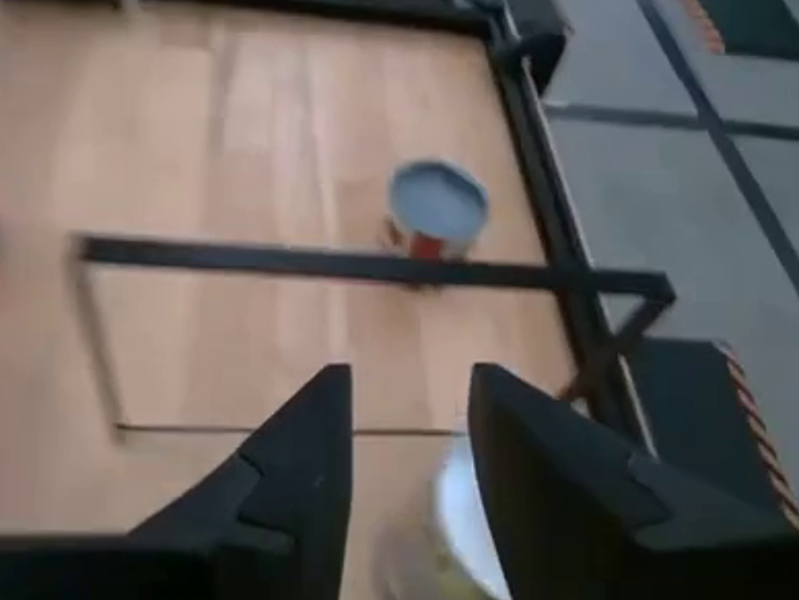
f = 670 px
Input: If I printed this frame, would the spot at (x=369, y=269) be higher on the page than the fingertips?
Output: Yes.
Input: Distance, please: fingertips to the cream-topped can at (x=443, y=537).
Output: 0.121 m.
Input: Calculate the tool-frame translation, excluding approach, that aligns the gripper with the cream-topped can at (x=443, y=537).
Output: Right by 0.017 m and down by 0.093 m.
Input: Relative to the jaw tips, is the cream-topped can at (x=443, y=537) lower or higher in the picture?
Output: Lower.
